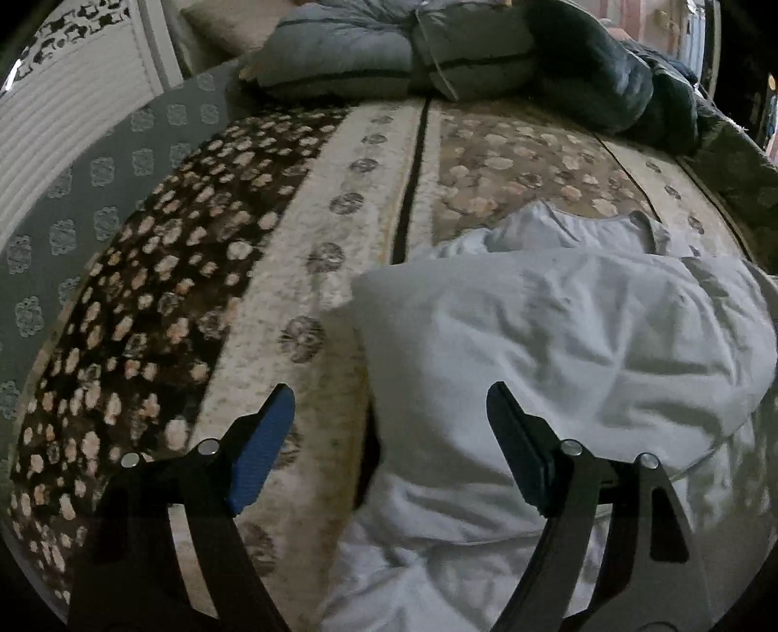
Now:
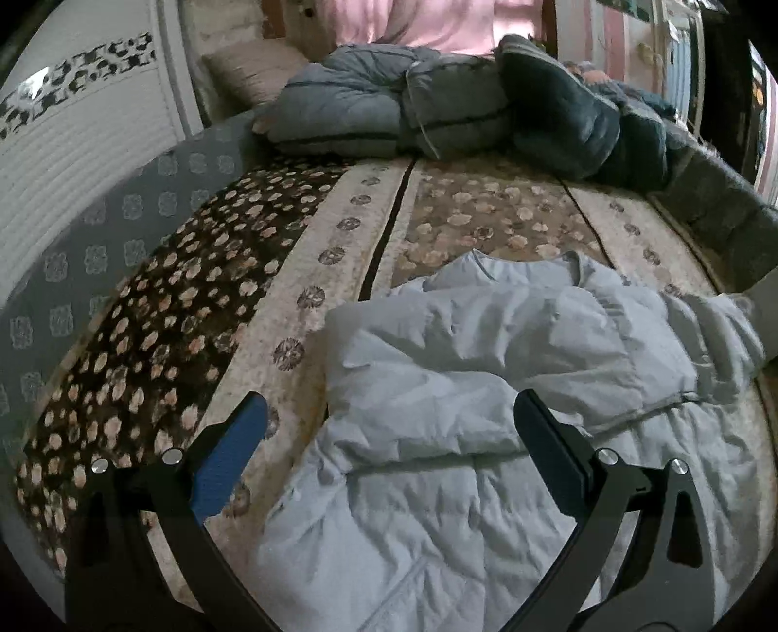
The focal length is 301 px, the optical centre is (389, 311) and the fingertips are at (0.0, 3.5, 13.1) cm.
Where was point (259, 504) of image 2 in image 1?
[293, 562]
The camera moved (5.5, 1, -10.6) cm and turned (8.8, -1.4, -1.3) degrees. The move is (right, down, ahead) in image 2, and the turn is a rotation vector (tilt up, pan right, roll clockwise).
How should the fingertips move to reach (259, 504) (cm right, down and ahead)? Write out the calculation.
Match in image 1: (293, 562)
Lens distortion: too large to triangulate
Estimated depth: about 23.7 cm
Right of the camera: about -13.1 cm
Down from the camera: about 19.6 cm
From the fingertips = (right, down, depth) - fingertips = (-13.1, 19.6, 23.7) - (0.0, 3.5, 13.1) = (-13.1, 16.1, 10.6) cm
Is that point where the fingertips would close? no
